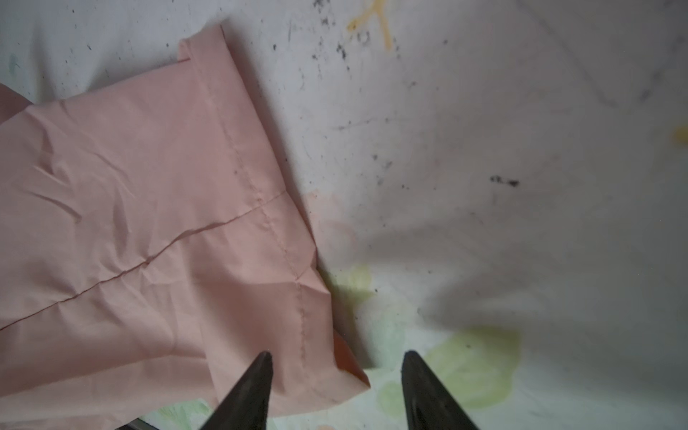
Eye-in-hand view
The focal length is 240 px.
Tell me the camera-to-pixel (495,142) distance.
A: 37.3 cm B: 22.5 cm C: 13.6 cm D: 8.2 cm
D

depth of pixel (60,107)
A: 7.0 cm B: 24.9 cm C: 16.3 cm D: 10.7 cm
C

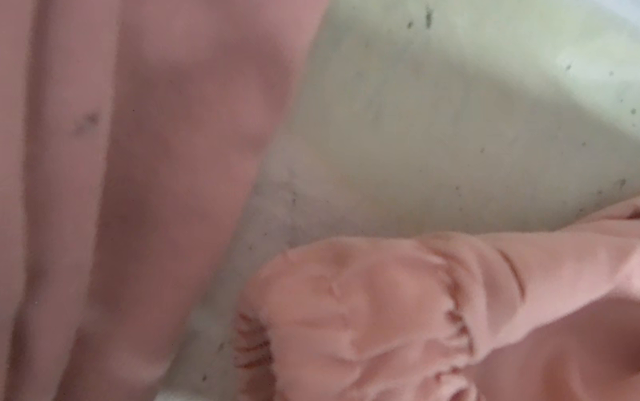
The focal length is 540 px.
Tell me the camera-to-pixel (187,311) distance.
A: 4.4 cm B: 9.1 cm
B

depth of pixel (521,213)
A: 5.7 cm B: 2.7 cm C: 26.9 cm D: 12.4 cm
D

